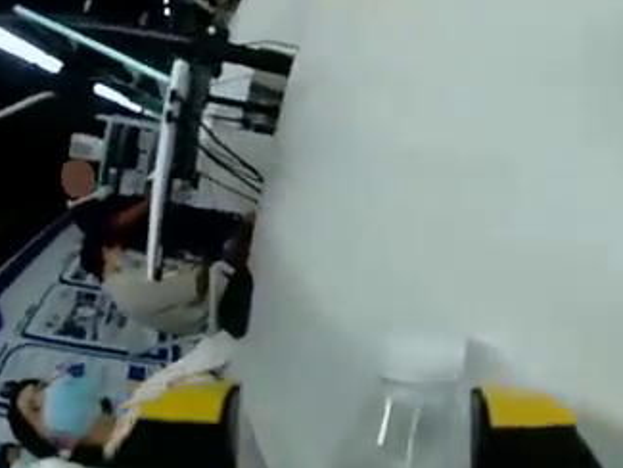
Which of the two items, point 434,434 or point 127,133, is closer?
point 434,434

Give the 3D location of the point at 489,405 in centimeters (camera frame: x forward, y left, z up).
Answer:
(8.9, -4.4, -4.5)

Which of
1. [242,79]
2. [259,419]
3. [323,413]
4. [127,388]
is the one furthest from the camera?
[127,388]

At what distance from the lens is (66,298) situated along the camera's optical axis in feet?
9.743

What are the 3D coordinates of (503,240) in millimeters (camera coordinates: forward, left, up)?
(148, -76, -3)

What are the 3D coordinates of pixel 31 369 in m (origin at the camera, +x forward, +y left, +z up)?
(1.983, 1.783, -0.864)

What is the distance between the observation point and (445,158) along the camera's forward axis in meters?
0.191

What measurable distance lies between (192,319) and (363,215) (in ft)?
4.785

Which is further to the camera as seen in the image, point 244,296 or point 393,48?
point 244,296

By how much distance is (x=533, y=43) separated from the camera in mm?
138

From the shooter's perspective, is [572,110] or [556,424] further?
[572,110]

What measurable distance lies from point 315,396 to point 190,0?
226.69 inches

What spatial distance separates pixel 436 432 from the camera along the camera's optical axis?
0.411 feet

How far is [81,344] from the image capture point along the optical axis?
7.929ft

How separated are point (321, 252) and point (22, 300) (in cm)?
346.7

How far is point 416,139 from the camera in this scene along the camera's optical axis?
0.713ft

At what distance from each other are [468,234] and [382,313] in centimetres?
7.8

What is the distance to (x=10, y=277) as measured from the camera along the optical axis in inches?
119.61

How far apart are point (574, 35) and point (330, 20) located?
340mm

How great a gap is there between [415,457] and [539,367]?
5.4 centimetres

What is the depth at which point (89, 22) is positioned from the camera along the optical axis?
18.75 inches

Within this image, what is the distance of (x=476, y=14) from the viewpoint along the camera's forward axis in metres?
0.176

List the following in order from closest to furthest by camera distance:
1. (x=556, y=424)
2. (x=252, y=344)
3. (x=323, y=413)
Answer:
1. (x=556, y=424)
2. (x=323, y=413)
3. (x=252, y=344)
